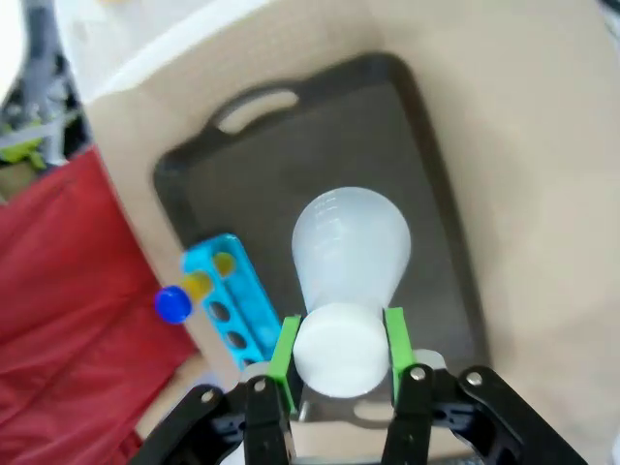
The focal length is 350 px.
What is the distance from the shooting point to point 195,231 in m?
0.386

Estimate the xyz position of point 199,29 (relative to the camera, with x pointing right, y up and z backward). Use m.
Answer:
(-0.105, 0.194, -0.276)

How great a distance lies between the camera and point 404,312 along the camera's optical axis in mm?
362

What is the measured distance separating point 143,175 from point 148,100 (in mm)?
93

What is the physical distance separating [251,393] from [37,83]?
213.6cm

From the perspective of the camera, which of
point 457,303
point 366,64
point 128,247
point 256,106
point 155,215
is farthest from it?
point 128,247

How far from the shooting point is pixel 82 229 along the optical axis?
16.03 inches

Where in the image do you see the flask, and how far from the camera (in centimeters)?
(351, 243), 17.9 centimeters

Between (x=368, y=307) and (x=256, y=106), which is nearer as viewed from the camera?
(x=368, y=307)

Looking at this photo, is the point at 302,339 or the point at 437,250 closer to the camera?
the point at 302,339

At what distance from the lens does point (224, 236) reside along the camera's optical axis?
1.204 feet

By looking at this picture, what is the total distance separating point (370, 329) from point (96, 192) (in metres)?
0.459

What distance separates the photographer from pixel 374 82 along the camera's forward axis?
0.285 metres

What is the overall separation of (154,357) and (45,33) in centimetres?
209.5

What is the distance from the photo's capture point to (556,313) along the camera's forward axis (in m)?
0.317

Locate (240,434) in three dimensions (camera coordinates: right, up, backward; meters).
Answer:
(-0.023, -0.063, -0.100)

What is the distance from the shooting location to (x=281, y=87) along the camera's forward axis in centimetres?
28.2

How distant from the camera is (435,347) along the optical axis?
370 mm
